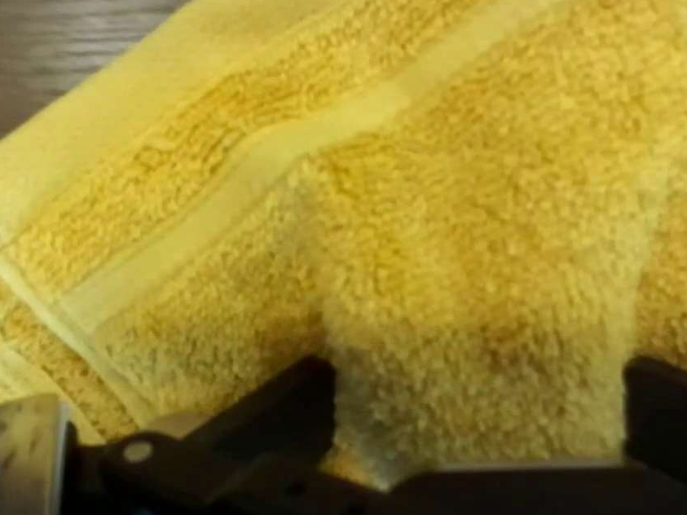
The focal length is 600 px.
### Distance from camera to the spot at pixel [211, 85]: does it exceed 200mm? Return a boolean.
false

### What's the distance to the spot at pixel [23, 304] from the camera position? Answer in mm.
142

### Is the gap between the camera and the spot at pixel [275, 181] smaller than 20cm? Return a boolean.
true

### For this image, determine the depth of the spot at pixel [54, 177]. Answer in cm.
14.0

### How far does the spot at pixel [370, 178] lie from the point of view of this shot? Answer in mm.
133

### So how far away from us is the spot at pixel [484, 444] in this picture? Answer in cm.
13.4

